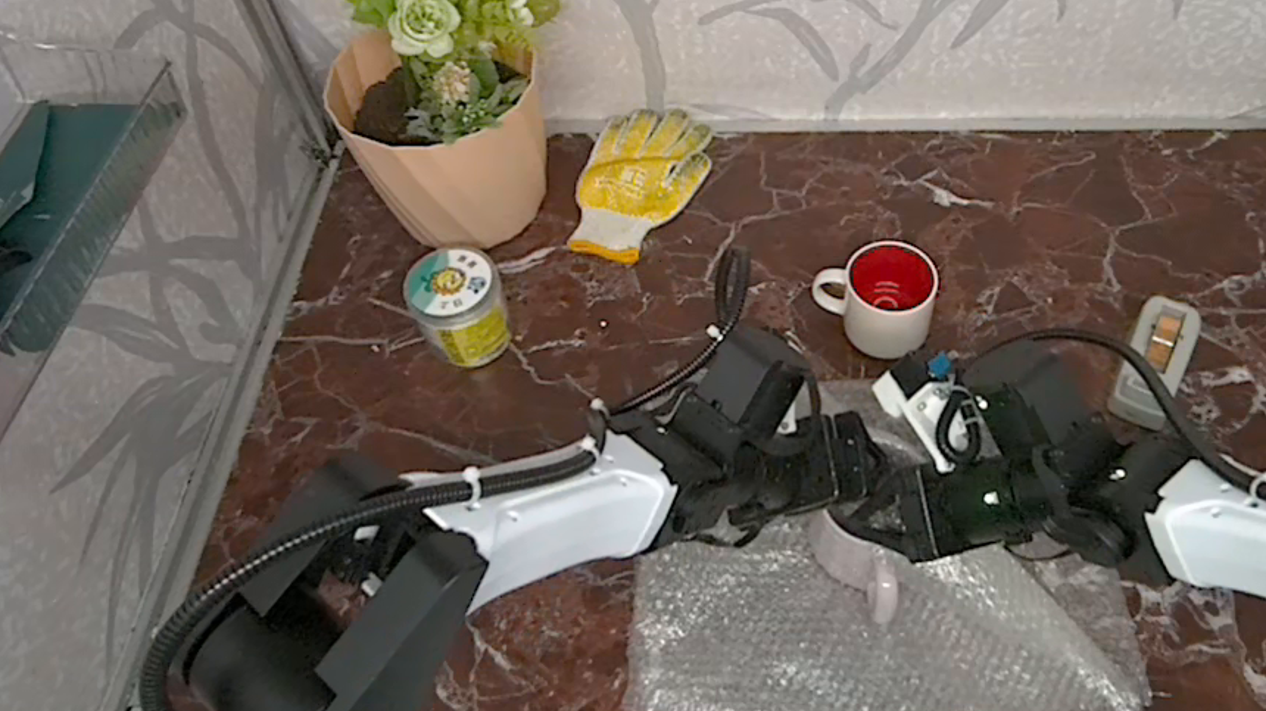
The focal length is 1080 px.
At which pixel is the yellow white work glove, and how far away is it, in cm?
(642, 171), 116.2 cm
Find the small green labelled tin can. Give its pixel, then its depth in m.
(454, 290), 0.989 m
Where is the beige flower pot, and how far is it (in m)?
(489, 186), 1.008 m
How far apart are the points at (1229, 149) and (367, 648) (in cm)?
104.5
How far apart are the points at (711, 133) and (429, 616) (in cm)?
81.6
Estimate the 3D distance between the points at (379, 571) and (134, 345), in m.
0.571
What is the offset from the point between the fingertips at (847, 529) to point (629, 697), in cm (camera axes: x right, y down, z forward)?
-16.8, 12.9, -0.1
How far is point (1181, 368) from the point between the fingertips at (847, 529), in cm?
37.0
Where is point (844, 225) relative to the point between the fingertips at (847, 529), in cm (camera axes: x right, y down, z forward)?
1.3, -23.3, 30.8
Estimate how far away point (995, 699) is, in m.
0.828
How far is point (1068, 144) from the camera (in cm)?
121.5
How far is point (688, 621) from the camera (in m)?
0.864
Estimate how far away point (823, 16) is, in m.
1.159
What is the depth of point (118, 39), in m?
0.922
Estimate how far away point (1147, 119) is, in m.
1.263
